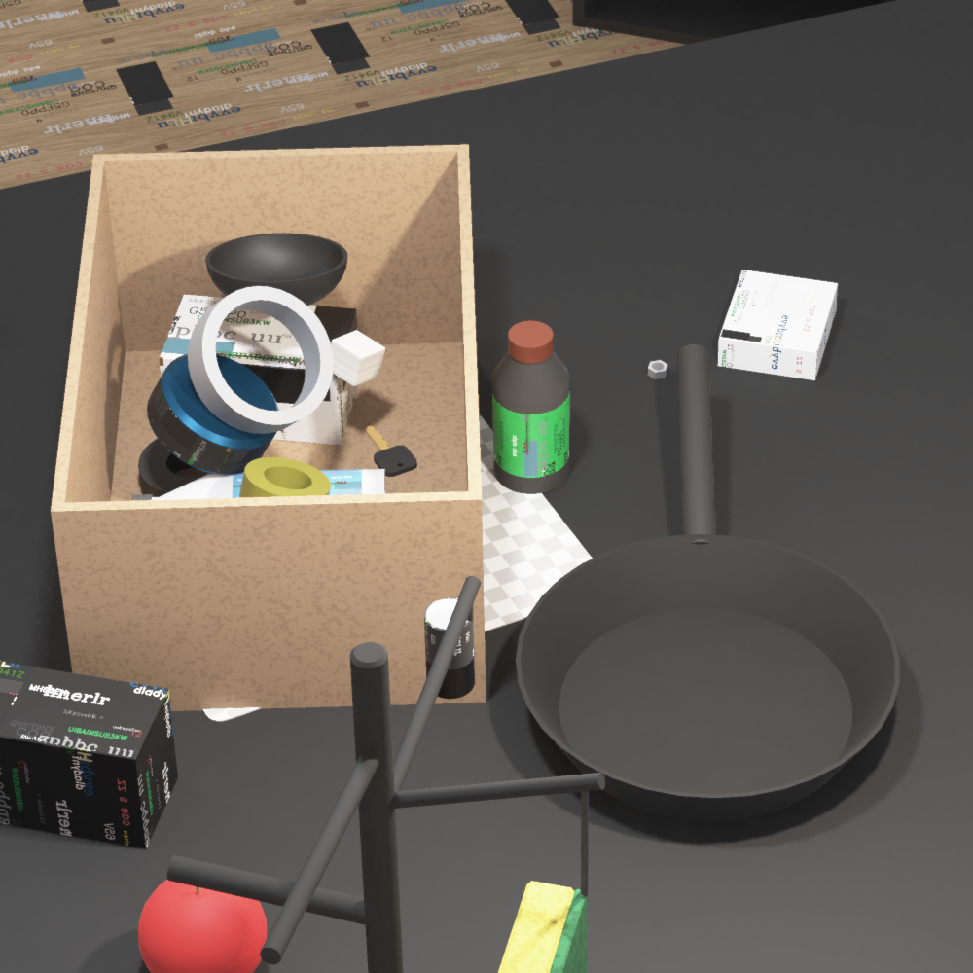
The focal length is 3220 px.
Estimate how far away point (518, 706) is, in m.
2.05
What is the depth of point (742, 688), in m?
2.05
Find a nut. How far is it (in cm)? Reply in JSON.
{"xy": [658, 370], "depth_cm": 229.9}
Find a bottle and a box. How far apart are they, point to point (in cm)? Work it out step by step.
Bottle: at (530, 413), depth ≈ 215.9 cm
Box: at (777, 325), depth ≈ 230.5 cm
Gap in the image plane ≈ 19.1 cm
Depth gap = 230.5 - 215.9 = 14.6 cm
Distance = √(gap in the image plane² + depth gap²) = √(19.1² + 14.6²) = 24.0 cm
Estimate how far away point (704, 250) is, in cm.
242.0
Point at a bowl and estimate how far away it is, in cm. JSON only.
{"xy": [278, 265], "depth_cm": 223.1}
